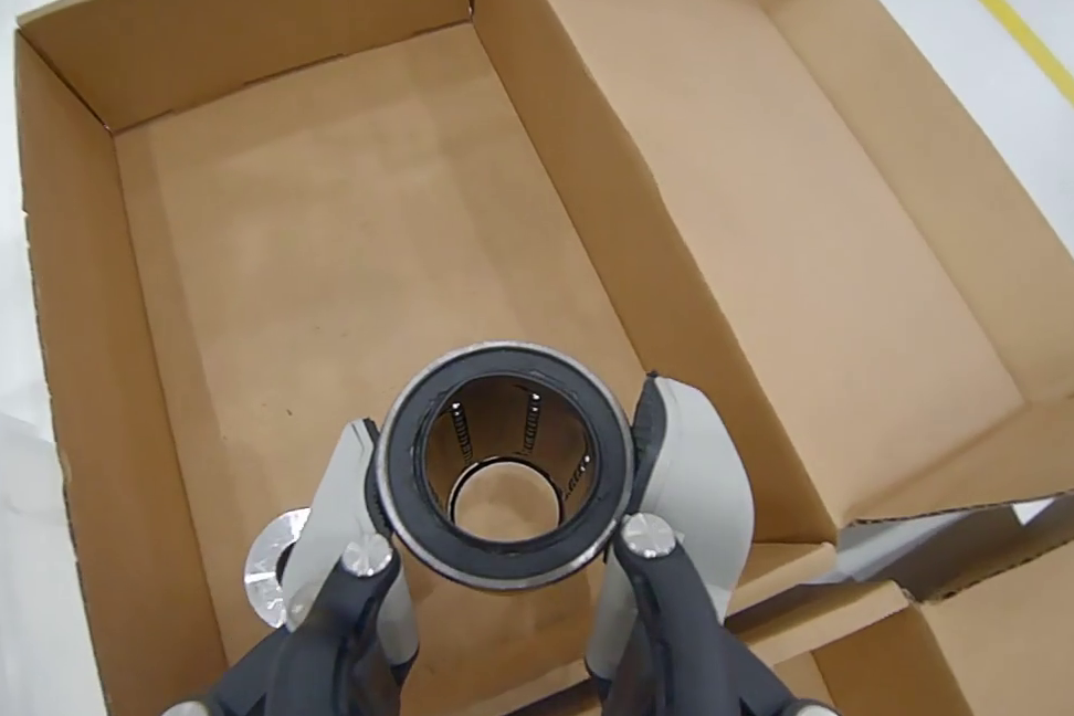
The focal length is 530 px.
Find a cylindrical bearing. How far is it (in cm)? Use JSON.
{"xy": [404, 480], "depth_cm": 10.6}
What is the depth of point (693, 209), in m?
0.18
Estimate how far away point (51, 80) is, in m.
0.22
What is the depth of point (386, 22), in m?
0.27
